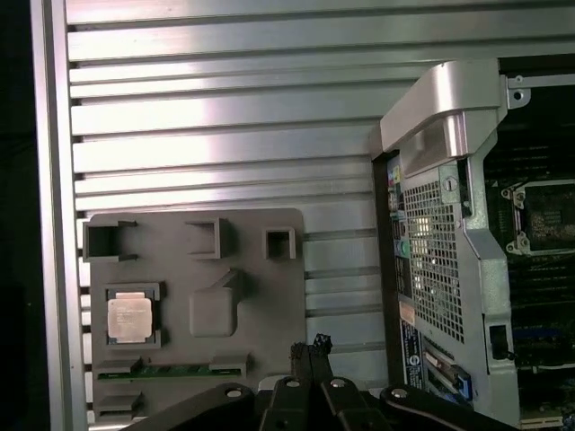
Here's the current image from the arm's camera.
Point [216, 409] nearer to the lens than point [200, 13]? Reply YES or NO.
YES

Depth of point [56, 122] from the viewer (cm)? Just the number.
37.3

how far is point [428, 77] from point [390, 171] in real life
[cm] Just the number.
13.6

Along the viewing direction, how far away is point [60, 222] (cm)? Just the number.
37.1

